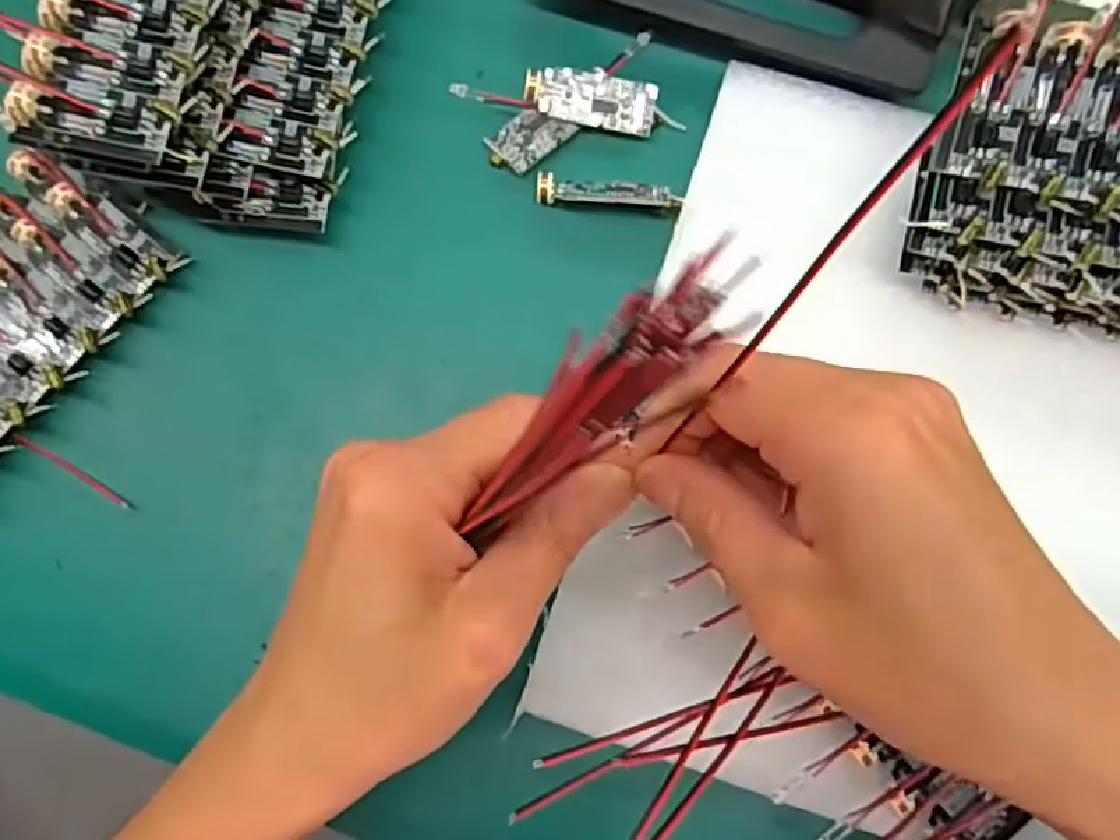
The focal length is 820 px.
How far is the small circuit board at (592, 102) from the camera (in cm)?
27.0
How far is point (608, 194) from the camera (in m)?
0.267
